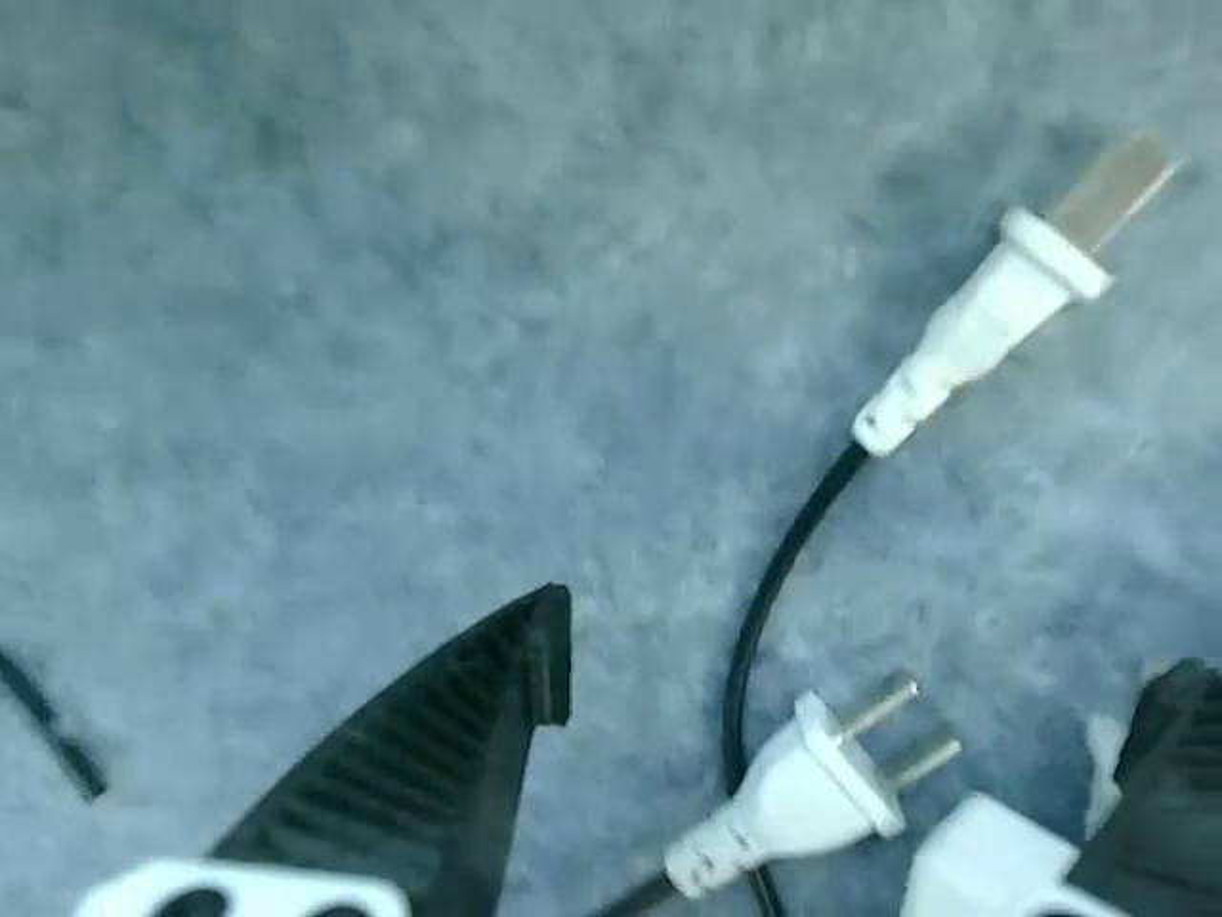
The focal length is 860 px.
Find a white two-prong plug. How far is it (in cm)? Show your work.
Location: (812, 797)
Opposite edges: (786, 726), (826, 852)
Size in pixels = √((826 - 786)² + (852 - 726)²) = 132 px
True size ≈ 2.2 cm
Depth = focal length · true size / size in pixels = 860 · 2.2 / 132 = 14.3 cm
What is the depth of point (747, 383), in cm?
14.2
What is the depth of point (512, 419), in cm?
15.1
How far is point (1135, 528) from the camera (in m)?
0.136
